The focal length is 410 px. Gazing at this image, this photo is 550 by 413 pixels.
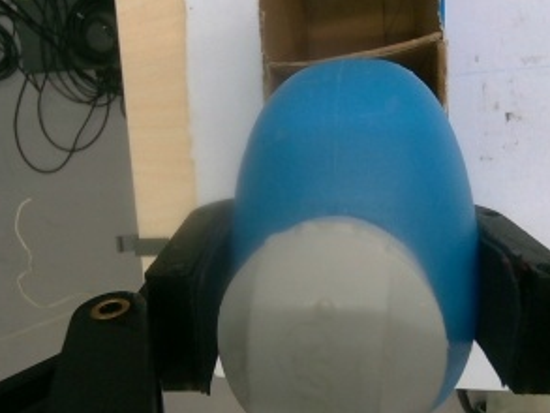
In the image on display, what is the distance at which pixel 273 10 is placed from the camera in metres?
0.25

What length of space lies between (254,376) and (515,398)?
1.820 feet

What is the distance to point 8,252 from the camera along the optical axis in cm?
140.7

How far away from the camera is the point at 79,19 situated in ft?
3.67

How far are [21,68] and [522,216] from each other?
137.3cm

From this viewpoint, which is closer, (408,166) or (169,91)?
(408,166)

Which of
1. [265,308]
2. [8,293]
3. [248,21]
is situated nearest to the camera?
[265,308]

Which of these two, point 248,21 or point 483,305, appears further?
point 248,21

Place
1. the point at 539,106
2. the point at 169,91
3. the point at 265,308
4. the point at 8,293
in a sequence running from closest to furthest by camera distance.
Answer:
1. the point at 265,308
2. the point at 539,106
3. the point at 169,91
4. the point at 8,293

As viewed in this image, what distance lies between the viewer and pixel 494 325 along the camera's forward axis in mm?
77

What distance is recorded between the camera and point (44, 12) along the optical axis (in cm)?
114.4

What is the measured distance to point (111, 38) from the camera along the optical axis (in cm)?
111.4

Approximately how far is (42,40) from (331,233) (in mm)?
1380

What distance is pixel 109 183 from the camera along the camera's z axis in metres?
1.27

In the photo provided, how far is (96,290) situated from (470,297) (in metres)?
1.42

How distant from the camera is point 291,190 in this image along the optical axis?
2.96 inches

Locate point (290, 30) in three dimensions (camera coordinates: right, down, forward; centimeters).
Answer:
(1.1, -13.0, 29.9)

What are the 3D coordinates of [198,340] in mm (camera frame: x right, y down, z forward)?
(-14, 24, 73)

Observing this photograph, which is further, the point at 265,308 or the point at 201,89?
the point at 201,89

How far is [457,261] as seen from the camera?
3.02 inches

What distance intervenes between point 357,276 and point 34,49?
1.40 m

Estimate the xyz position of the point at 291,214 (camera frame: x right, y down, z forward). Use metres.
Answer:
(0.003, 0.002, 0.074)

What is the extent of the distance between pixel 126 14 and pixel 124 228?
92.5cm
